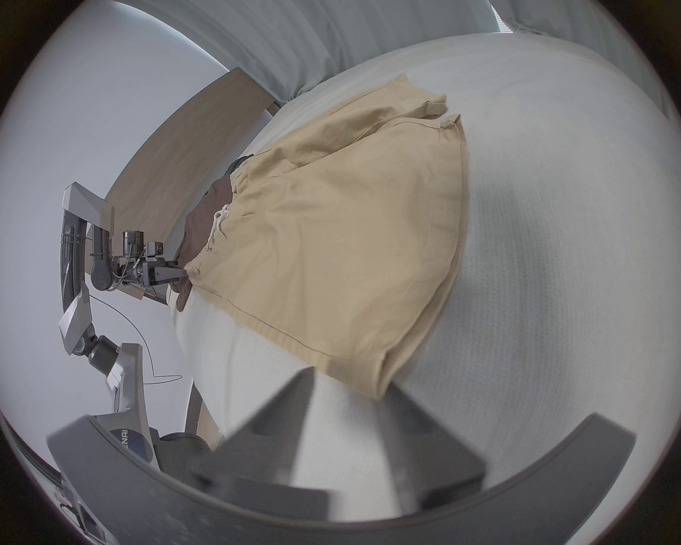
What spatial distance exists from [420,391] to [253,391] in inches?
6.01

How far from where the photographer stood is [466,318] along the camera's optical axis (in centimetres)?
8.7

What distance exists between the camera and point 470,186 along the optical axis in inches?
4.33

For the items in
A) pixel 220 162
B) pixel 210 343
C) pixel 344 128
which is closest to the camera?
pixel 344 128

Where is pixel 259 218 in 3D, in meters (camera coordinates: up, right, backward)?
(0.071, -0.102, -0.219)

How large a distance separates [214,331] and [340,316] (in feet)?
0.76

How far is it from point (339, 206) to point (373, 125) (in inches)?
4.96

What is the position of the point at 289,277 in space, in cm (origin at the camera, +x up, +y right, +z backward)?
(-0.4, -4.3, -15.7)

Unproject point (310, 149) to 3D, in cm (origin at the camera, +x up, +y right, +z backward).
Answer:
(17.3, -4.0, -22.5)

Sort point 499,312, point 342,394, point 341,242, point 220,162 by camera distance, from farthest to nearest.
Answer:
point 220,162
point 341,242
point 342,394
point 499,312

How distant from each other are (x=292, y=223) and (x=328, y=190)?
4.9 centimetres

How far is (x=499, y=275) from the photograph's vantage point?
3.27 inches

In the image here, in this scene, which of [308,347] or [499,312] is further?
[308,347]

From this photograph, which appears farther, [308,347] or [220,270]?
[220,270]

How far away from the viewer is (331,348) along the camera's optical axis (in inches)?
4.37

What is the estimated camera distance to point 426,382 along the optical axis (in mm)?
86

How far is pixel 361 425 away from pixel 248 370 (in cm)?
13.0

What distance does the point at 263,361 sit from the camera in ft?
0.52

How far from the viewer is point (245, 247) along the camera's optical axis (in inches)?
8.78

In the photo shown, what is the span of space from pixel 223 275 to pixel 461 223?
10.77 inches

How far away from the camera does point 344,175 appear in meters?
0.17

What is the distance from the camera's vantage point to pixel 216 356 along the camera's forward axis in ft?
0.69

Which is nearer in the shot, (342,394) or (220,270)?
(342,394)
